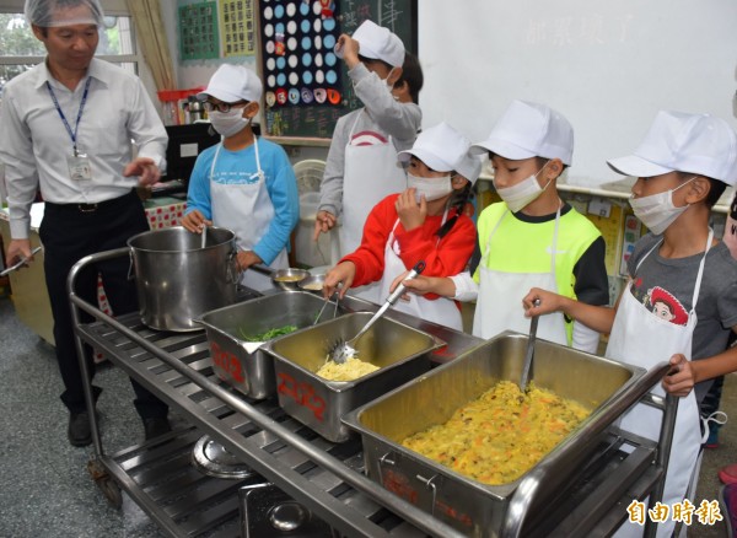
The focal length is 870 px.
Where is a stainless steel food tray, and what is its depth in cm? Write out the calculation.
Position in the image: (347, 394)
Edges: (276, 392), (435, 337)
Apparent span = √((435 − 276)² + (392 − 337)²) = 168 px
True span ≈ 35.8 cm
Depth = focal length × true span ÷ apparent span = 870 × 35.8 ÷ 168 = 185.4 cm
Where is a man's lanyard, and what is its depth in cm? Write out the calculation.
Position in the image: (79, 113)
Edges: (75, 156), (87, 77)
Apparent span = √((87 − 75)² + (156 − 77)²) = 80 px
True span ≈ 25.3 cm
Depth = focal length × true span ÷ apparent span = 870 × 25.3 ÷ 80 = 275.1 cm
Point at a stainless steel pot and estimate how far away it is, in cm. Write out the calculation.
Position in the image: (183, 275)
Edges: (138, 296), (236, 251)
Apparent span = √((236 − 138)² + (296 − 251)²) = 108 px
True span ≈ 27.9 cm
Depth = focal length × true span ÷ apparent span = 870 × 27.9 ÷ 108 = 224.8 cm
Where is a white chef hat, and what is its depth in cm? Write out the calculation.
Position in the image: (530, 134)
Edges: (472, 146), (573, 133)
Apparent span = √((573 − 472)² + (146 − 133)²) = 102 px
True span ≈ 25.5 cm
Depth = focal length × true span ÷ apparent span = 870 × 25.5 ÷ 102 = 217.5 cm
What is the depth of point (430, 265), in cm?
244.6
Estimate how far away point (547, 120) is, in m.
2.170
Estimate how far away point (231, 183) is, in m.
2.972
